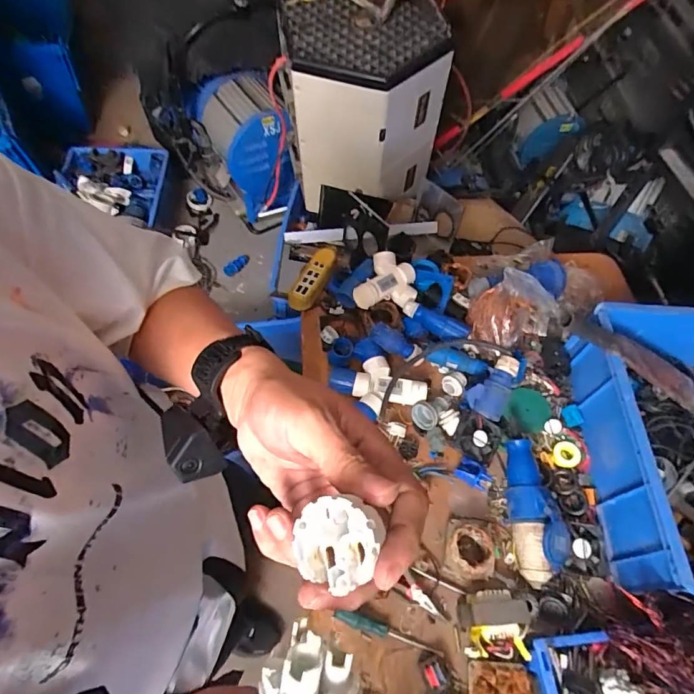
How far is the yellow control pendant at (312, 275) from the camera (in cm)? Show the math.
Edges: (332, 247), (296, 311)
Physical size parallel to the image plane ≈ 16.9 cm
Size in the image = √((332 − 296)² + (311 − 247)²) = 73 px
Focal length ≈ 450 px
Distance = focal length × physical size ÷ size in the image = 450 × 16.9 ÷ 73 = 104.2 cm
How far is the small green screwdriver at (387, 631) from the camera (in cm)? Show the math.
Edges: (340, 610), (443, 657)
Physical size parallel to the image plane ≈ 17.5 cm
Size in the image = √((443 − 340)² + (657 − 610)²) = 113 px
Distance = focal length × physical size ÷ size in the image = 450 × 17.5 ÷ 113 = 69.7 cm
